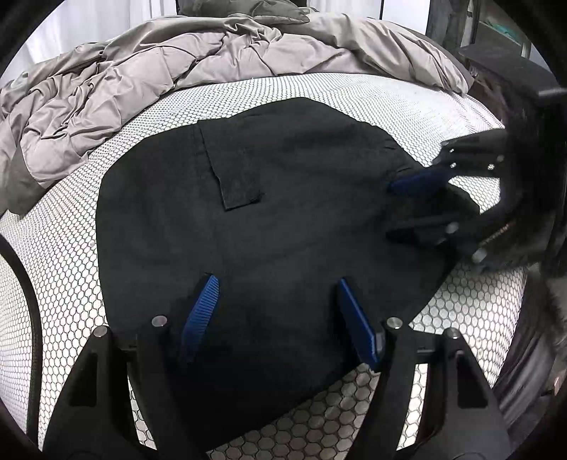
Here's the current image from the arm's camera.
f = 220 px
Find the depth of the black pants seen at [269, 225]. Use cm.
=> 14.5
Work out which of the crumpled grey duvet seen at [149, 78] and point [295, 391] is closer to the camera.
=> point [295, 391]
How much farther away does point [125, 104] sit than point [279, 339]? Use cm.
=> 21.8
Range to point [250, 187]? Use cm.
=> 16.4
